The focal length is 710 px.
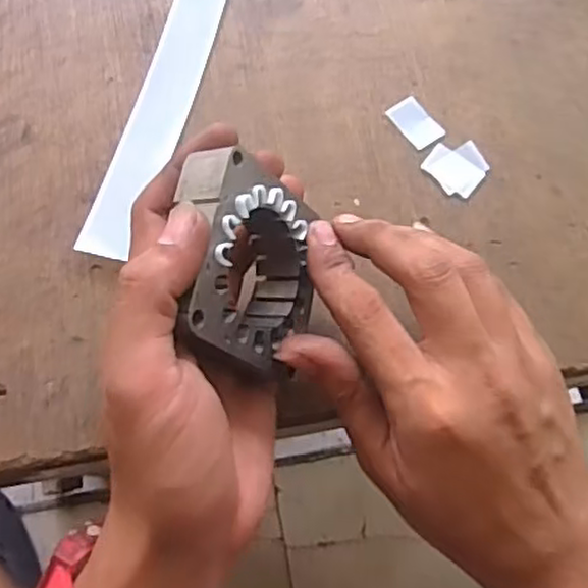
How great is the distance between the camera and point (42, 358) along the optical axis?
0.34 meters

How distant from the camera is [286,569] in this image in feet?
2.61

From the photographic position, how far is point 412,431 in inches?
10.60

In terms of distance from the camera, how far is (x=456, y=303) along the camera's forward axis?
0.887 feet

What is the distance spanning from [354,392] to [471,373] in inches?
1.74

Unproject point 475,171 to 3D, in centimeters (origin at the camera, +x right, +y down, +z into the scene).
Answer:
(9.5, -6.7, 37.5)

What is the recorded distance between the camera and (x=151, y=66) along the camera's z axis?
376 mm

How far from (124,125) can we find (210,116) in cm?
4.7

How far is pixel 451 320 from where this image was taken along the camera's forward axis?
10.63 inches

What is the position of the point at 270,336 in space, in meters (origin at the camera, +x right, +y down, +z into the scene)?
(-0.010, 0.015, 0.284)

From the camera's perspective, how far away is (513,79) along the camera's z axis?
39.2 cm

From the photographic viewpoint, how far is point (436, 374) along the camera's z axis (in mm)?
271

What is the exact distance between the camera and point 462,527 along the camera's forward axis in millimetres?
279

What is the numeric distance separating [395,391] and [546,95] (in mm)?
215

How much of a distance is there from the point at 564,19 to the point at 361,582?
1.968 feet

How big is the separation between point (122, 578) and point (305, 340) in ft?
0.34

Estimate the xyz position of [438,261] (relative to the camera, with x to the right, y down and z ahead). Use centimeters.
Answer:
(5.4, -1.4, 27.3)

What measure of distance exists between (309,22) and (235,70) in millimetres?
53
